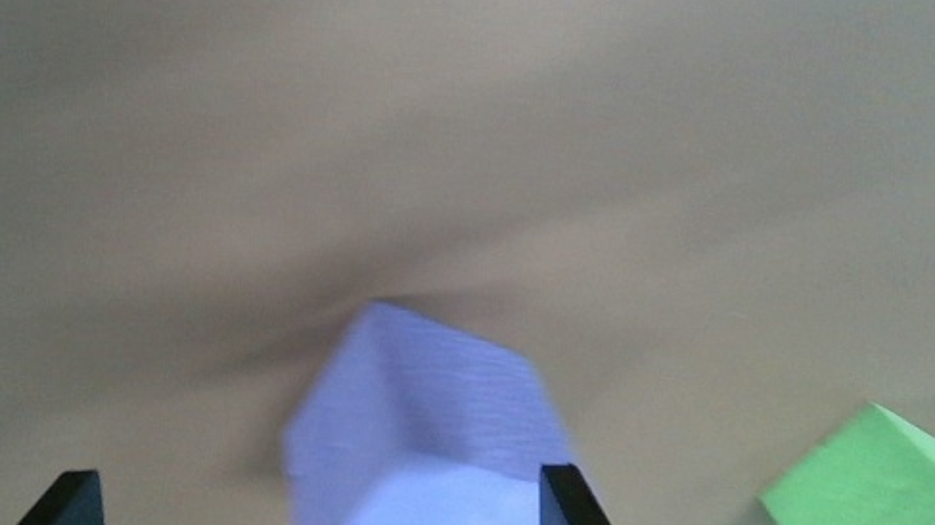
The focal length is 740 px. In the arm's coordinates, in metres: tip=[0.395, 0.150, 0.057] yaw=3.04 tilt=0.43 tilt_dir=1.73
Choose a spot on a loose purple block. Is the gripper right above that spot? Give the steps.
Loose purple block: pixel (416, 481)
Going straight down, the gripper lands at: (307, 299)
Gap right in the picture ≈ 0.023 m
Gap up in the picture ≈ -0.014 m
Picture right, in the arm's axes = (cos(yaw), sin(yaw)) = (cos(3.04), sin(3.04)) = (-0.995, 0.101)
Picture up, in the arm's axes = (-sin(yaw), cos(yaw)) = (-0.101, -0.995)
Move = gap right × picture right + gap up × picture up = 0.023 × (-0.995, 0.101) + (-0.014) × (-0.101, -0.995) = (-0.021, 0.016) m
New position = tip + move = (0.395, 0.150) + (-0.021, 0.016) = (0.374, 0.166) m
Distance to move = √((-0.021)² + 0.016²) = 0.026 m
Lined up (within 0.02 m)? 0.026 ≥ 0.02, so no
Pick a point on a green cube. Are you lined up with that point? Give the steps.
Green cube: pixel (888, 520)
Going straight down, the gripper lands at: (307, 299)
Gap right in the picture ≈ 0.202 m
Gap up in the picture ≈ -0.099 m
Picture right, in the arm's axes = (cos(yaw), sin(yaw)) = (cos(3.04), sin(3.04)) = (-0.995, 0.101)
Picture up, in the arm's axes = (-sin(yaw), cos(yaw)) = (-0.101, -0.995)
Move = gap right × picture right + gap up × picture up = 0.202 × (-0.995, 0.101) + (-0.099) × (-0.101, -0.995) = (-0.191, 0.119) m
New position = tip + move = (0.395, 0.150) + (-0.191, 0.119) = (0.204, 0.269) m
Distance to move = √((-0.191)² + 0.119²) = 0.225 m
Lined up (within 0.02 m)? 0.225 ≥ 0.02, so no
